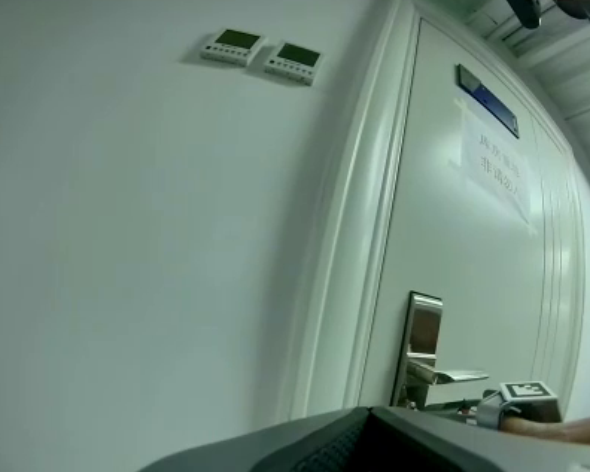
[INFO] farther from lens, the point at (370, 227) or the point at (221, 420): the point at (370, 227)
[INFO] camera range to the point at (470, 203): 37.9 centimetres
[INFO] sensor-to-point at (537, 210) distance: 43.4 centimetres
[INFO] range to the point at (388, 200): 34.0 centimetres
